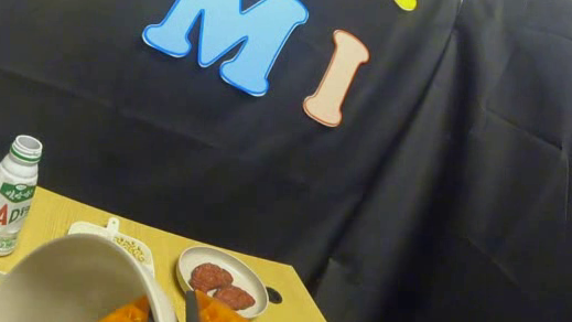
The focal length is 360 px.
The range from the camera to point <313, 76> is 36.8 in.
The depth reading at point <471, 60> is 43.9 in.
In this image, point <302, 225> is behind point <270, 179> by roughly 7.0 in.
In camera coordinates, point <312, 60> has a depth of 35.7 in.
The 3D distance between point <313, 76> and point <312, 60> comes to 2.0 in.
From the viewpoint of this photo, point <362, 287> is 45.5 in away.
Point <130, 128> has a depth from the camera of 28.9 in.
